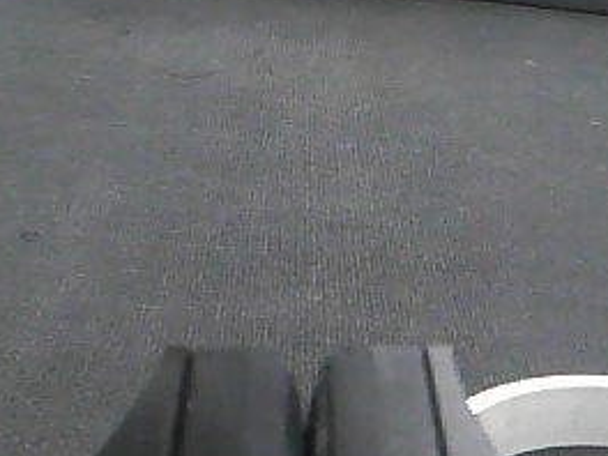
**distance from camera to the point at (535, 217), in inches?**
22.2 inches

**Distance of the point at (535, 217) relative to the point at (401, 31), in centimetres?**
30.8 centimetres

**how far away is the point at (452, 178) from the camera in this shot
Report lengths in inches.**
23.4 inches

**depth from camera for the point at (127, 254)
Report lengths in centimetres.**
48.5 centimetres

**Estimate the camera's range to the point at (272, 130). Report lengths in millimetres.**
629 millimetres

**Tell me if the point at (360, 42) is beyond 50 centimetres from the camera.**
yes

